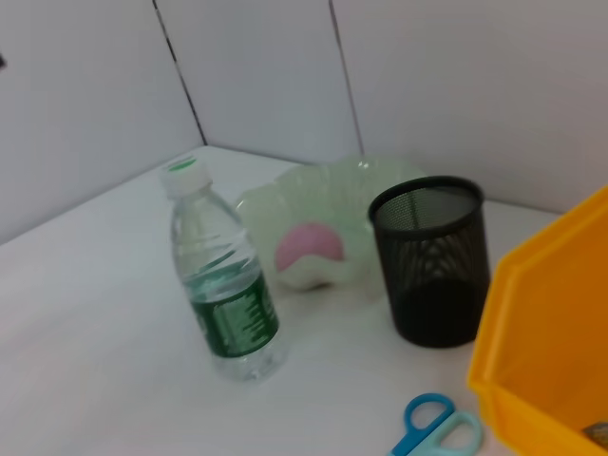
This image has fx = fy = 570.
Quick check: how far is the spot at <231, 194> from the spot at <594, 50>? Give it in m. 0.491 meters
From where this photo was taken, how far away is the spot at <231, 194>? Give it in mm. 805 millimeters
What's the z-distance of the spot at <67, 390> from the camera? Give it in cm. 50.8 centimeters
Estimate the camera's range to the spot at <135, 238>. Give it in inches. 29.7 inches
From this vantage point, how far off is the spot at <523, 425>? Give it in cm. 29.7 centimeters
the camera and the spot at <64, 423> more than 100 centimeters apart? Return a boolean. false
